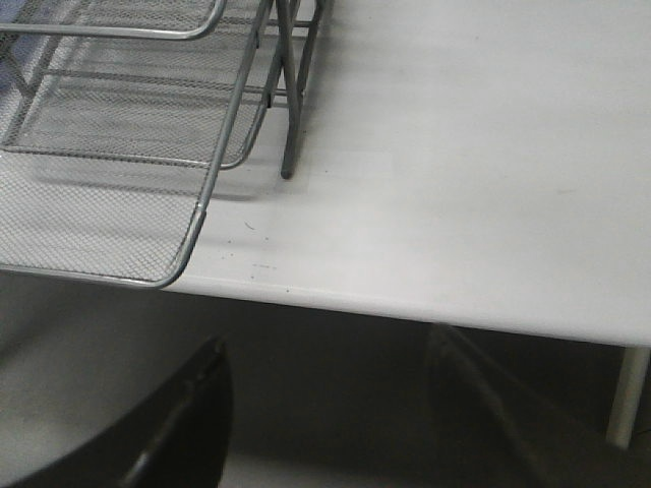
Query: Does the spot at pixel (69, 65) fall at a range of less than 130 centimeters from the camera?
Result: Yes
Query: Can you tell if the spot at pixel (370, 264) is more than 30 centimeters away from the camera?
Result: Yes
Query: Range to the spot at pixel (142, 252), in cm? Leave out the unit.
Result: 43.0
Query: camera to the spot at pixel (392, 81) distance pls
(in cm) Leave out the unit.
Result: 51.2
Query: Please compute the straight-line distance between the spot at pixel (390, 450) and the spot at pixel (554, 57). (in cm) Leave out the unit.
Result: 79.6
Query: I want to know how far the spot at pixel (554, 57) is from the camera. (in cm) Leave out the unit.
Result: 51.4
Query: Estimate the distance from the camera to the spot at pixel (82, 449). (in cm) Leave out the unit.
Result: 6.9
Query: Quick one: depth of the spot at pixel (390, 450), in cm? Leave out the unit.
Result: 100.9
